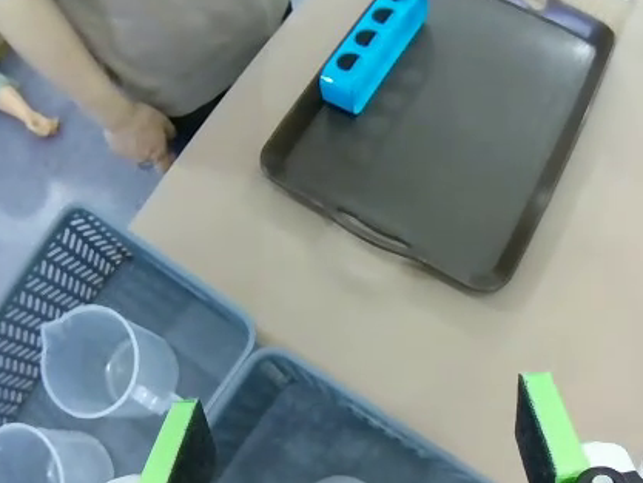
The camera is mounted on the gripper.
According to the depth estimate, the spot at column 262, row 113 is 63.8 centimeters from the camera.
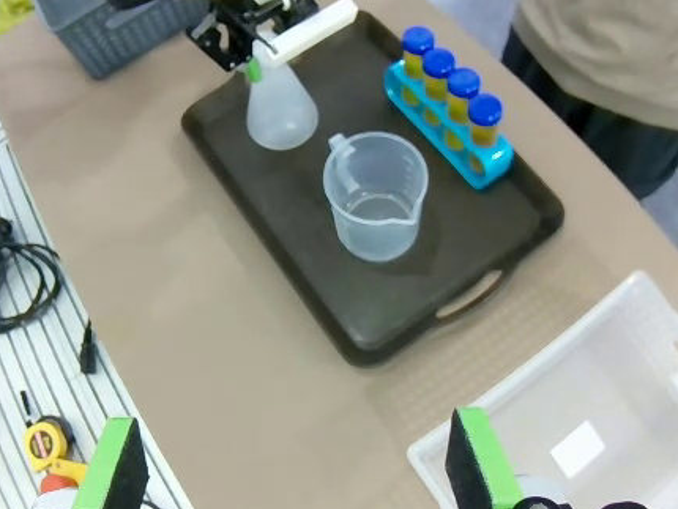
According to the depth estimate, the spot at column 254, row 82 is 58.3 centimeters from the camera.
